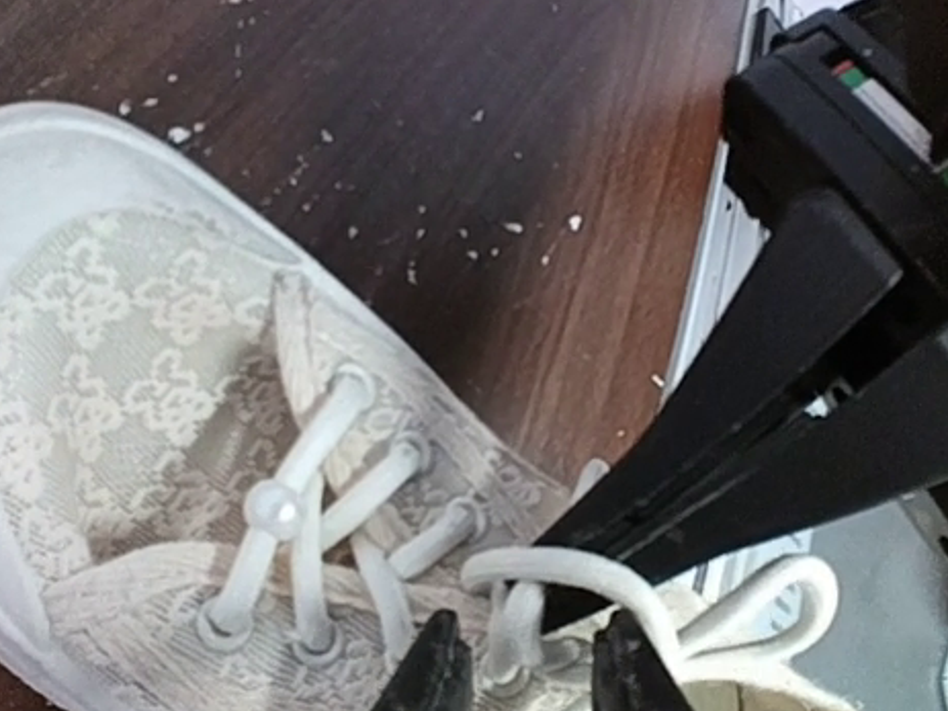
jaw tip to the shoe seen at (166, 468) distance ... 2.6 inches
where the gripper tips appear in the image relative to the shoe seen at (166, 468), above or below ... below
